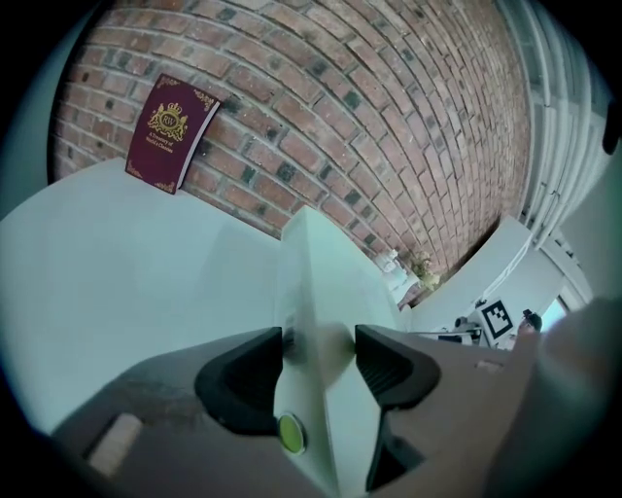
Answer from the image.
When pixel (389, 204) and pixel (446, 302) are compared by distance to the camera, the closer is pixel (389, 204).
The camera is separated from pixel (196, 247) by 22 centimetres.
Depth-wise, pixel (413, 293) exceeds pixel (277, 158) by 67 centimetres.
